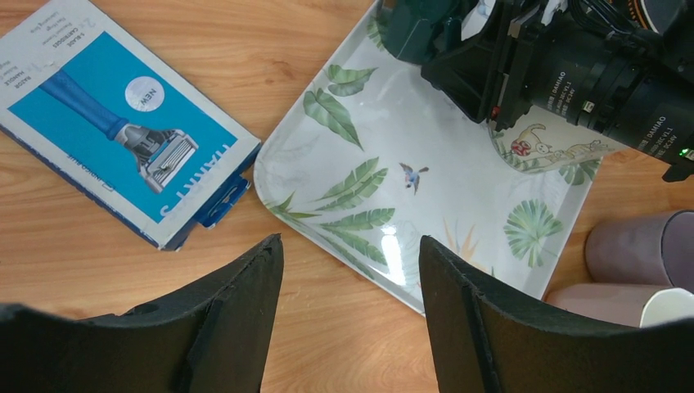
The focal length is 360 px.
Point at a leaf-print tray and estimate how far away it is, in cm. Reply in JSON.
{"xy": [381, 171], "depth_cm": 34.5}
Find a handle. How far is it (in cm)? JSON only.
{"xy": [64, 89], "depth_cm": 26.4}
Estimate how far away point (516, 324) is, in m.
0.064
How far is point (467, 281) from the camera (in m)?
0.096
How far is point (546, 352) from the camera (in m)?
0.054
